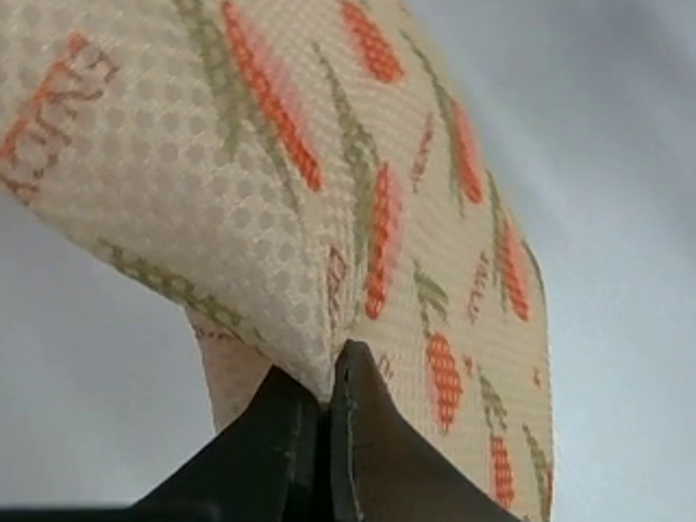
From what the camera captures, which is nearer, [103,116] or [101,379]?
[103,116]

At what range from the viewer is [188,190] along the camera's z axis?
4.36 inches

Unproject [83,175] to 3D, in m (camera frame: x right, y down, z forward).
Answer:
(-0.034, -0.011, 0.108)

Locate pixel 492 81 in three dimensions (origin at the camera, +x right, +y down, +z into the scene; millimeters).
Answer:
(83, -103, 490)

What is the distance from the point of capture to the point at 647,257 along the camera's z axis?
0.498 m

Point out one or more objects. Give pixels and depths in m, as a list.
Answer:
- laundry bag (159, 59): 0.110 m

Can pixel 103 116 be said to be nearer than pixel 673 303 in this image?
Yes

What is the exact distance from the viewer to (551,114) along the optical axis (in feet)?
1.630

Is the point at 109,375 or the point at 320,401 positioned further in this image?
the point at 109,375

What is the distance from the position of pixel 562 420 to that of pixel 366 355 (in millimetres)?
357

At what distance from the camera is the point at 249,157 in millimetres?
115

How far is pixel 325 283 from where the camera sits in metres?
0.122

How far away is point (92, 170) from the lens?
4.24 inches

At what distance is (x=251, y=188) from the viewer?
114 millimetres

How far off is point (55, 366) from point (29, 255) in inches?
2.19

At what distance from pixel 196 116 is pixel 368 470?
0.169 feet

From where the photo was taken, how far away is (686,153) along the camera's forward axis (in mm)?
517

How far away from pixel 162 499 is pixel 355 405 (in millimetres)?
36
